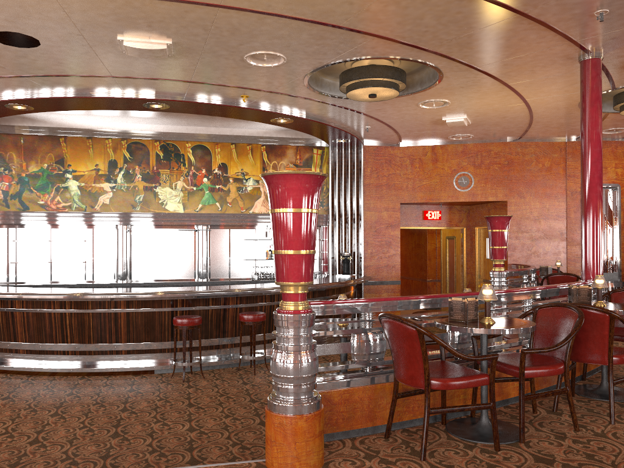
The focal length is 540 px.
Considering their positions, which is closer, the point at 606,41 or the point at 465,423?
the point at 465,423

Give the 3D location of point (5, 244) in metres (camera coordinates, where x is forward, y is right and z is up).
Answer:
(9.41, -5.33, -0.04)

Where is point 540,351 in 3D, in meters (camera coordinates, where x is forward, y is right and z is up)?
(3.37, 1.43, -0.69)

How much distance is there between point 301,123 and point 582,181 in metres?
4.30

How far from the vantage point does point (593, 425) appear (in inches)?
144

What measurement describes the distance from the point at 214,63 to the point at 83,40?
4.35 ft

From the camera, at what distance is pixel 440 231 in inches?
484

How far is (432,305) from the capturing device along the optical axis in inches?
150

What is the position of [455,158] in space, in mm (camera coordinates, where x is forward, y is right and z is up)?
(10352, 2749, 1586)

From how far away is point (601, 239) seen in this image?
5.57 meters

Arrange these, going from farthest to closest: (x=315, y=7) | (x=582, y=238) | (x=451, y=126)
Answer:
1. (x=451, y=126)
2. (x=582, y=238)
3. (x=315, y=7)

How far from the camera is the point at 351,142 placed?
1012 cm

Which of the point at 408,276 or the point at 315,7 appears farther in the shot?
the point at 408,276

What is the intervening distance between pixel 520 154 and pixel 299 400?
28.3 feet

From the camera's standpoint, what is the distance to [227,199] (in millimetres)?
10105

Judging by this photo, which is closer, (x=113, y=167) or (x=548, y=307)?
(x=548, y=307)

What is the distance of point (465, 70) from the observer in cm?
615

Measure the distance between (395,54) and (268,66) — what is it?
1387 millimetres

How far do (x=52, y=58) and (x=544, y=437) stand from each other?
5.74 meters

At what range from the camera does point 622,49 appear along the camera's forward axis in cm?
549

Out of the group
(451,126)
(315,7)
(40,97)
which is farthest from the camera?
(451,126)

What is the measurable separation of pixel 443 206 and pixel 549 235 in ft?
7.07

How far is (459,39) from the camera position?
522 cm
